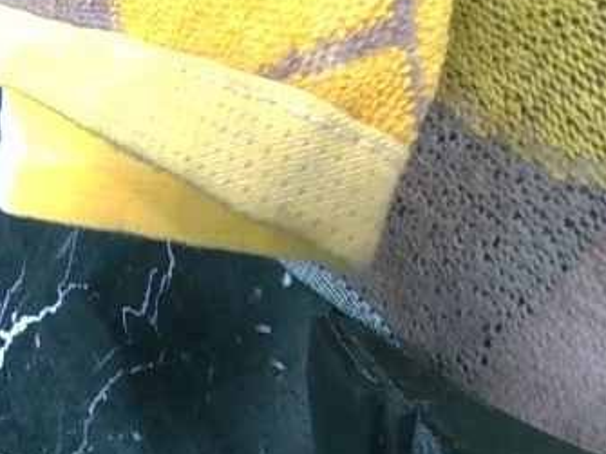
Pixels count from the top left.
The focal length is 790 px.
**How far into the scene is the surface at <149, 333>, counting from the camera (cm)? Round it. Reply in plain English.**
The range from the camera to the surface at <149, 333> is 17 centimeters.

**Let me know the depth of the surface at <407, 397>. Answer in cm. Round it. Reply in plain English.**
The camera is separated from the surface at <407, 397> by 10 centimeters.

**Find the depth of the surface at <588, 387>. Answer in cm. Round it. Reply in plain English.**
The estimated depth of the surface at <588, 387> from the camera is 12 centimeters.

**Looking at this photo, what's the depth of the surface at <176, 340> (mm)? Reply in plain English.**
The camera is separated from the surface at <176, 340> by 167 millimeters.

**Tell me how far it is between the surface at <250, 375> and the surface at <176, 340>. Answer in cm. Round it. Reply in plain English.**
The actual distance between the surface at <250, 375> and the surface at <176, 340> is close to 2 centimeters.

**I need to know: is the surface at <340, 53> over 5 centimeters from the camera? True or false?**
true

